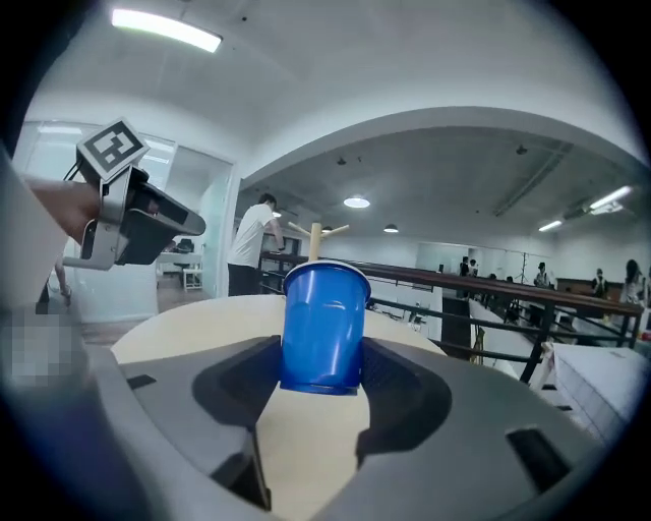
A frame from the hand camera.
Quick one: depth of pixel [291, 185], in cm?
449.4 cm.
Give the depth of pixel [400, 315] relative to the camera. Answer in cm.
494.6 cm.
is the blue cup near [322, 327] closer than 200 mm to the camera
Yes.
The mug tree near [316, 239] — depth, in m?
0.345 m.
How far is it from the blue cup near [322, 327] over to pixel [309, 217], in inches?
222.4 in.
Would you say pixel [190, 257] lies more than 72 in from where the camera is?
Yes.
